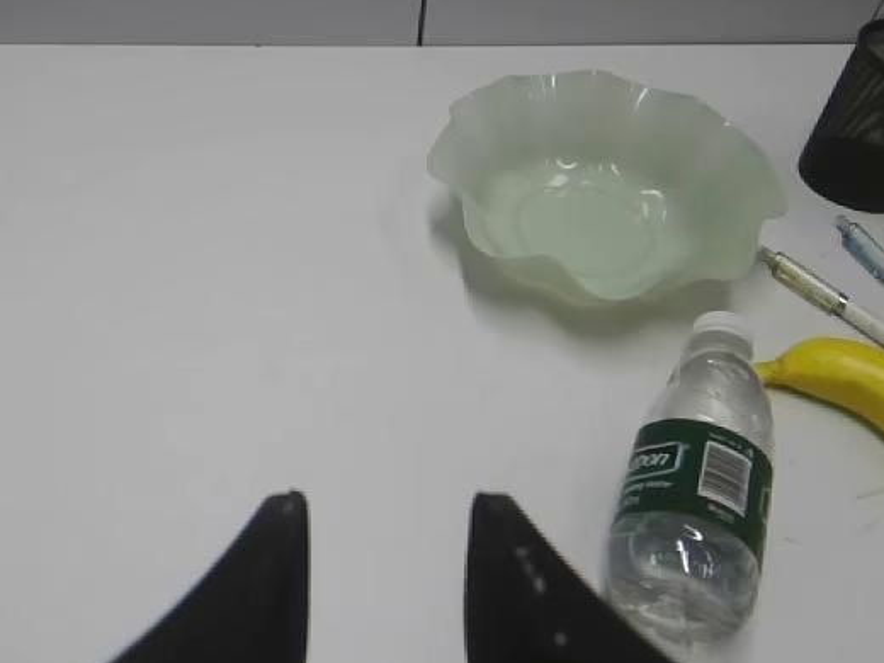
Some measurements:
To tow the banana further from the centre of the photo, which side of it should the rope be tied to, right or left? Right
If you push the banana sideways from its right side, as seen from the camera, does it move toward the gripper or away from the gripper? Toward the gripper
